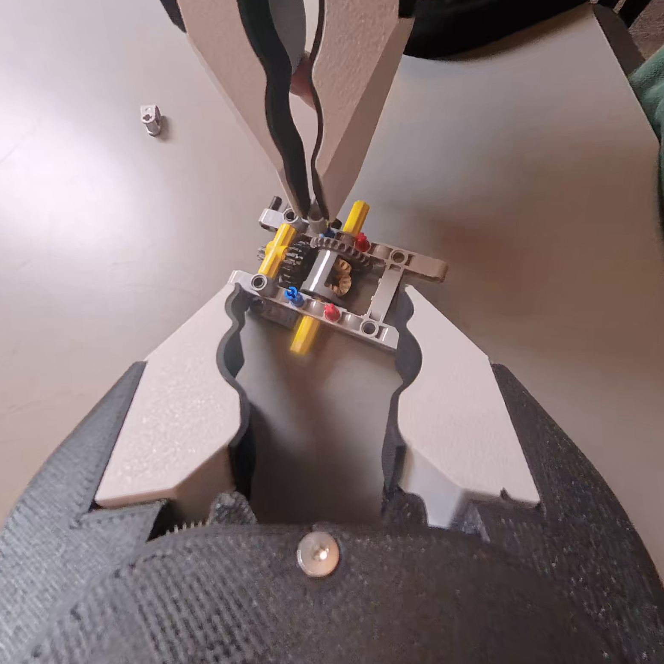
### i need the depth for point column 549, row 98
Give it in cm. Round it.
20 centimeters

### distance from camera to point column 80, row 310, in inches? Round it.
6 inches

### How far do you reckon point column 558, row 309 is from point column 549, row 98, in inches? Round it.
5 inches

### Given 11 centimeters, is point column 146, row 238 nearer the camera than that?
Nope

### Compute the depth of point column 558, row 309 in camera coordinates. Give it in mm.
162 millimeters

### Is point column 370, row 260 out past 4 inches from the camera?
Yep

